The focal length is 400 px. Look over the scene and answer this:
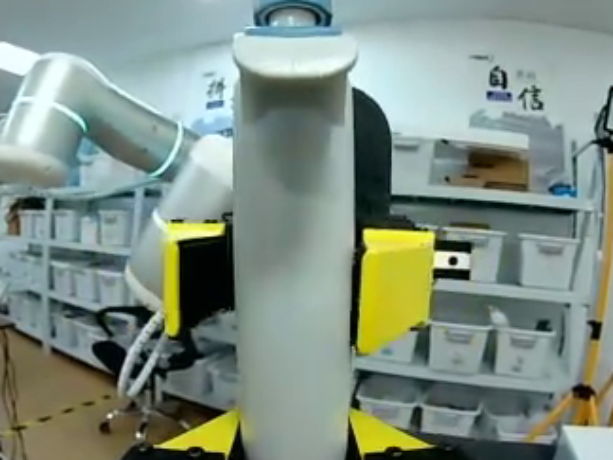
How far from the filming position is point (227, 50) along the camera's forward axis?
2.876 meters

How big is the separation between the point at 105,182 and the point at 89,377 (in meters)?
1.442

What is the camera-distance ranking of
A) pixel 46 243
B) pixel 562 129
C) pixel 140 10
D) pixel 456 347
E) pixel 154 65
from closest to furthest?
pixel 456 347, pixel 562 129, pixel 140 10, pixel 46 243, pixel 154 65

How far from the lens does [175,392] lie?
2.224 meters

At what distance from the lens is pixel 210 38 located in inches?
112.83

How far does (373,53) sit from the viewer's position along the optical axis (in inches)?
95.96

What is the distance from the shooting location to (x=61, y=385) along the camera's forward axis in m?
2.210

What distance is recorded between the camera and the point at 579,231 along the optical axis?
1.772m

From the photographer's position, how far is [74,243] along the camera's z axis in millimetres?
2688

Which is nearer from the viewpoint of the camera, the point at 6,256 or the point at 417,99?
the point at 417,99

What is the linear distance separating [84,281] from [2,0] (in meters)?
2.237

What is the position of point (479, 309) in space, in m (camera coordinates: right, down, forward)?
(0.920, 0.404, 1.946)

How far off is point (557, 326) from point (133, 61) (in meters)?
3.892

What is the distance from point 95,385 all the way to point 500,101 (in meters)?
3.208

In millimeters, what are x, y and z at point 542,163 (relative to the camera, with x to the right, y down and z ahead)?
(1363, -412, 2012)

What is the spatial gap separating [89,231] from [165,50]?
1.655 meters

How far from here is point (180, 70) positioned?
119.50 inches

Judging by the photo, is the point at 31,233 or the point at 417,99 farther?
the point at 31,233

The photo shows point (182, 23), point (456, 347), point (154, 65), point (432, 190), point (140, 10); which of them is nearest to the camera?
point (456, 347)

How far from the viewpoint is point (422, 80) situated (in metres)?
2.311

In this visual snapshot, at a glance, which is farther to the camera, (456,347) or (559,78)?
(559,78)

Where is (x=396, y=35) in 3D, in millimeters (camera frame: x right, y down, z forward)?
(595, -1305, 2389)

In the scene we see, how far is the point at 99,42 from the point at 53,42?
1.426 feet
